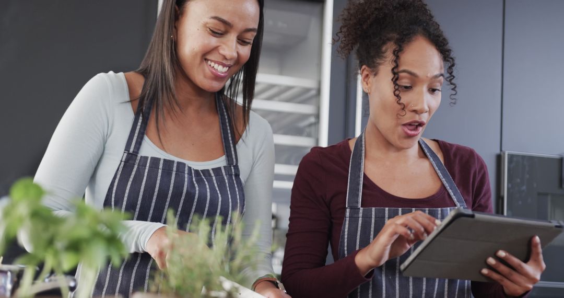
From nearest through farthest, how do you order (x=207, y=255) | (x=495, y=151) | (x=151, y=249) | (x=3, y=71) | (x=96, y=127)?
(x=207, y=255), (x=151, y=249), (x=96, y=127), (x=3, y=71), (x=495, y=151)

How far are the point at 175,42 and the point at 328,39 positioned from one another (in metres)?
1.45

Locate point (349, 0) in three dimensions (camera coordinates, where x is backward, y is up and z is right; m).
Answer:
(-1.84, 0.46, 0.21)

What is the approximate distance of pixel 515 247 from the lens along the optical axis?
1282mm

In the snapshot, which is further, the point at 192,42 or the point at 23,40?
the point at 23,40

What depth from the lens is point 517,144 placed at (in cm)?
311

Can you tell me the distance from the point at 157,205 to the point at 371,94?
646mm

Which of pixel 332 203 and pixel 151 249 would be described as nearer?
pixel 151 249

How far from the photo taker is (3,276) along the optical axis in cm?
71

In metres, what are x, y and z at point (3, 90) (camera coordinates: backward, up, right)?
(-2.45, 0.24, -1.14)

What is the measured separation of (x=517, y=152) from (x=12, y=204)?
2.97 meters

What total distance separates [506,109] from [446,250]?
2101mm

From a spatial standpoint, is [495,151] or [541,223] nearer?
[541,223]

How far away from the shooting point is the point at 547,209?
306 cm

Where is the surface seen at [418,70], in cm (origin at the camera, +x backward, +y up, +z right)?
(-153, 20, 35)

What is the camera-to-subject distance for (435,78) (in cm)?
153

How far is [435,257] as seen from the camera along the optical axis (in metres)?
1.24

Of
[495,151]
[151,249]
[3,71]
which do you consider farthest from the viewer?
[495,151]

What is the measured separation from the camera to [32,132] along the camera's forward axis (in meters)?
2.46

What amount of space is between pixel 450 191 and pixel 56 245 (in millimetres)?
1274

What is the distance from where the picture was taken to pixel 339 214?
1.58 metres

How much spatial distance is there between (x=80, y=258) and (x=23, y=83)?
2236 mm

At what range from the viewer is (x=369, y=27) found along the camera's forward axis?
67.2 inches
